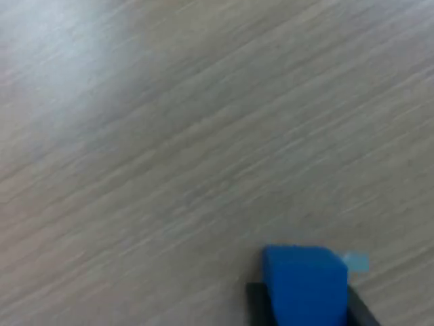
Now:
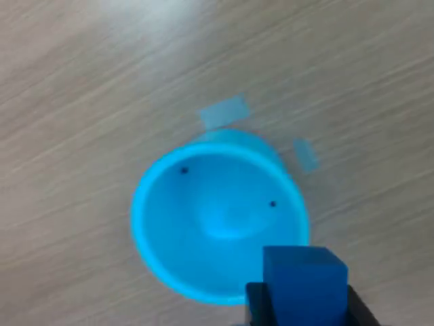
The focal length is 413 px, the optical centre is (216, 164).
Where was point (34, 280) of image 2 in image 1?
out of view
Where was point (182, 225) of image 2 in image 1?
out of view
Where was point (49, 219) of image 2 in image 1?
out of view
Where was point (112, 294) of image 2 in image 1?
out of view
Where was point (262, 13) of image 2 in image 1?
[26, 268]
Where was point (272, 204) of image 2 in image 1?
out of view
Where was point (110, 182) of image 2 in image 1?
out of view
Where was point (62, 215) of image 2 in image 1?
out of view
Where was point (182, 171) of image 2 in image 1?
out of view
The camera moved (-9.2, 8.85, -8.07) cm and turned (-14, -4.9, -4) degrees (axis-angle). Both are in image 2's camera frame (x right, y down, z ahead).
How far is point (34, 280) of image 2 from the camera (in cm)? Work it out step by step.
Match in image 1: out of view, so can't triangulate
Estimated depth ≈ 35.0 cm
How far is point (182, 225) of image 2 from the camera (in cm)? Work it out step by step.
Match in image 1: out of view, so can't triangulate
Estimated depth ≈ 28.9 cm
